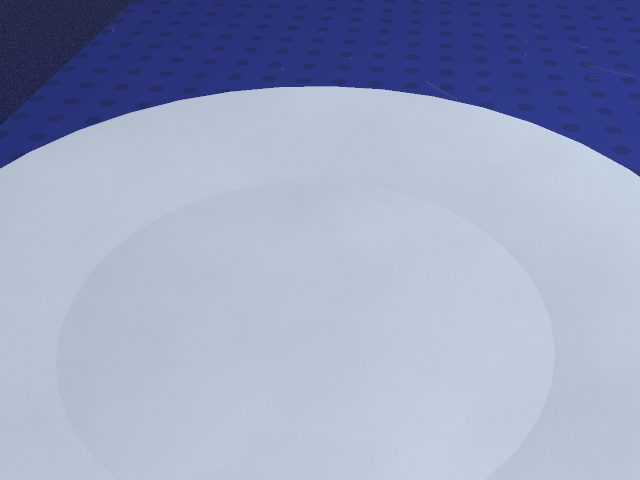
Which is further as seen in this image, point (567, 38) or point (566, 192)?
point (567, 38)

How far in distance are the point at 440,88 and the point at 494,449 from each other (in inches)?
8.96

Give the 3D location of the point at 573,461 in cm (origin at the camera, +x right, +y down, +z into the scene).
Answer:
(6.3, 5.5, 17.2)

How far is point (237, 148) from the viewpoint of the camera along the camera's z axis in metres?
0.294

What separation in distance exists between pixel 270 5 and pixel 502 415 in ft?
1.178

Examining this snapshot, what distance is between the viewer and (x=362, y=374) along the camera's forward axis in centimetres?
20.1

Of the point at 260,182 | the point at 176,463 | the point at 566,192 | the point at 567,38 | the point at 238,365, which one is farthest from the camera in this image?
the point at 567,38

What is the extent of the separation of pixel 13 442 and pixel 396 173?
0.565 ft

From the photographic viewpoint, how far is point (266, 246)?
0.249 metres

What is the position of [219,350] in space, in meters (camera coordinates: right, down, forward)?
(-0.030, 0.034, 0.209)

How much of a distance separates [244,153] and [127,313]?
0.319 feet

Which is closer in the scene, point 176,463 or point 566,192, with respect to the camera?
point 176,463

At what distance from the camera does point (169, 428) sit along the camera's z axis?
18.6cm

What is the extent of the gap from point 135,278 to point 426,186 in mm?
119

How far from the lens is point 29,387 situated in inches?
7.68

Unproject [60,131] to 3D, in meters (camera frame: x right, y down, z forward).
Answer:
(-0.124, -0.052, 0.329)

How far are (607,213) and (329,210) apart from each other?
0.332 ft

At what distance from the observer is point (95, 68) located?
0.388 meters

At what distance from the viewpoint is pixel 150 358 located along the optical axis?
206mm

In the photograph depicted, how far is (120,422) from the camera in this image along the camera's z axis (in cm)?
18.8

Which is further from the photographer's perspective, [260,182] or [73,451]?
[260,182]

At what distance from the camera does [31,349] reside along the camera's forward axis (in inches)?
8.15

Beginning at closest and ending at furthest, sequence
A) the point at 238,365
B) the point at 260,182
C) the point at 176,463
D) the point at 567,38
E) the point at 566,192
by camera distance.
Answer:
the point at 176,463, the point at 238,365, the point at 566,192, the point at 260,182, the point at 567,38
